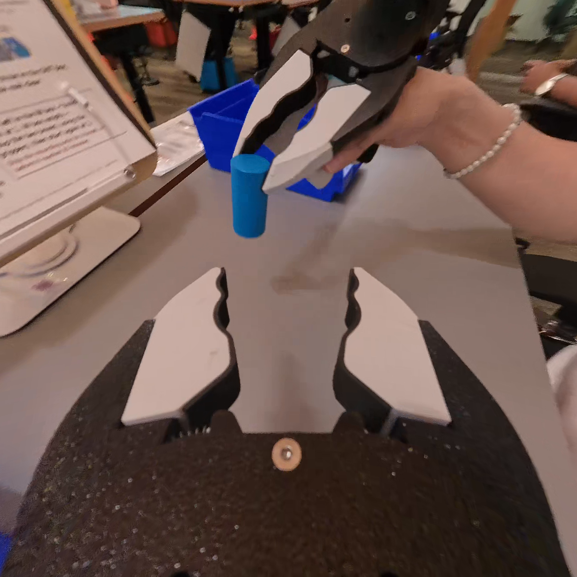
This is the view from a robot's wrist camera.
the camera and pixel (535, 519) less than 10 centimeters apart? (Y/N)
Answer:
Y
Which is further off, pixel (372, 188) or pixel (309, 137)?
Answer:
pixel (372, 188)
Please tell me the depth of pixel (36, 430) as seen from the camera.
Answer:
about 22 centimeters
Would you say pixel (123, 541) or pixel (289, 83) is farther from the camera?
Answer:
pixel (289, 83)
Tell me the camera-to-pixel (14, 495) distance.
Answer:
about 19 centimeters
